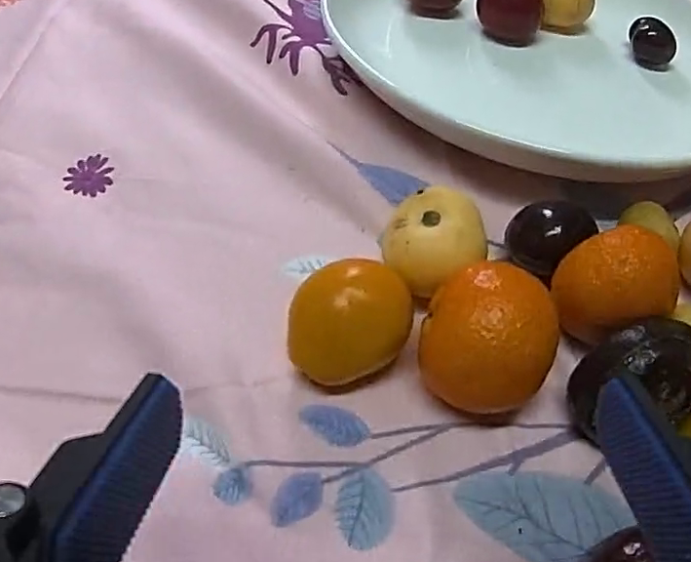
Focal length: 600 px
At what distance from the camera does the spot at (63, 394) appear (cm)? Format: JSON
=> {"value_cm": 18.8}
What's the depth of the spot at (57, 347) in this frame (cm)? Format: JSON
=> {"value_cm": 19.9}
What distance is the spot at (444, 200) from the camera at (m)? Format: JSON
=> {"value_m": 0.201}
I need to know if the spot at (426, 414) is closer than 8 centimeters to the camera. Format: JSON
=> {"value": false}
